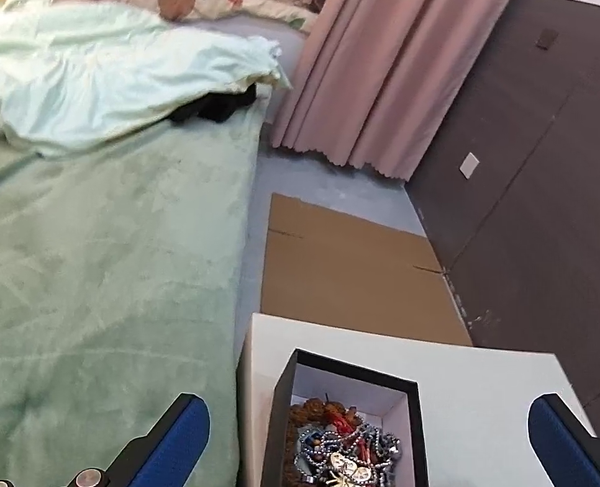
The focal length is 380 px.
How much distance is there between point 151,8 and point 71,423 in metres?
1.700

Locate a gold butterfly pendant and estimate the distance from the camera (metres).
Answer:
(346,484), 0.216 metres

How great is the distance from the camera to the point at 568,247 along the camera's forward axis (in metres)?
0.841

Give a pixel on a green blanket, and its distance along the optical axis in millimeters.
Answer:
(41, 326), 269 millimeters

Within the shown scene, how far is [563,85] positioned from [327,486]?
1.306 m

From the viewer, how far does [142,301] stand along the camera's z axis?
0.332 metres

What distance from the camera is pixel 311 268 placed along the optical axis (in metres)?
1.183

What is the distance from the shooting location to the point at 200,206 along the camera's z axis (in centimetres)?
48.3

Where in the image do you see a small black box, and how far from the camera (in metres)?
[274,450], 0.224 metres

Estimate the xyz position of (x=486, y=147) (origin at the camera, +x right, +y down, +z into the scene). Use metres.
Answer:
(0.692, -0.382, 1.304)

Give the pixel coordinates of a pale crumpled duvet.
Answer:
(53, 72)

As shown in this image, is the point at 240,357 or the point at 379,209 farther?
the point at 379,209

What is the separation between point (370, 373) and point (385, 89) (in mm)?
1500

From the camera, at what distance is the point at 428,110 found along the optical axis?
1574 millimetres

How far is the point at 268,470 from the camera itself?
216mm

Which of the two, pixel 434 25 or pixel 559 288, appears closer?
pixel 559 288

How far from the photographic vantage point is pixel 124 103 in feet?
1.867

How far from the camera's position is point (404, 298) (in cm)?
120.3

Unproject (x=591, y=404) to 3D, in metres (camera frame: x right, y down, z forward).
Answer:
(0.659, 0.362, 0.630)

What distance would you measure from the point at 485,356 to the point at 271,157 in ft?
4.668

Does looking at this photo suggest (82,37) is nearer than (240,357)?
No
